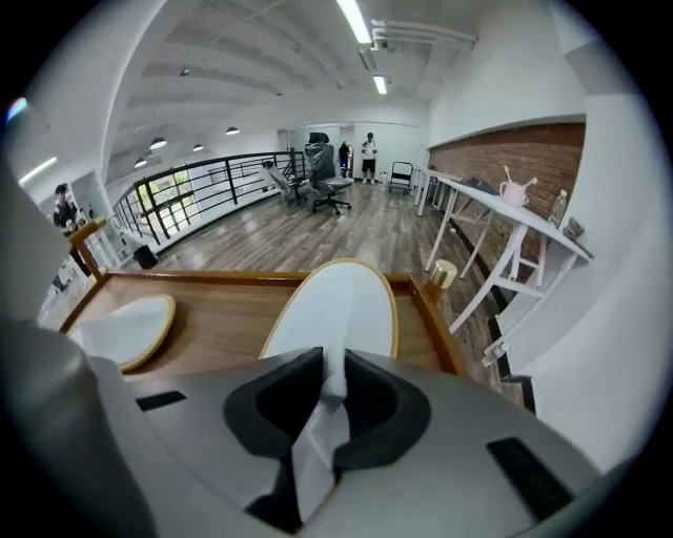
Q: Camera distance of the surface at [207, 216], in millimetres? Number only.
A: 2212
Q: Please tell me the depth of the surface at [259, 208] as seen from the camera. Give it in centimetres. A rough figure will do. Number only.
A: 266
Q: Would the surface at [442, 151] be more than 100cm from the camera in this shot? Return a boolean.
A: True
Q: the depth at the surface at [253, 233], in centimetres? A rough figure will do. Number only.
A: 182
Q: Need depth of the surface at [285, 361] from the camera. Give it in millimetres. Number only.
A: 67
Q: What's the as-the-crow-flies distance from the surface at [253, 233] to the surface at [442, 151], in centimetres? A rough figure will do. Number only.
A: 436
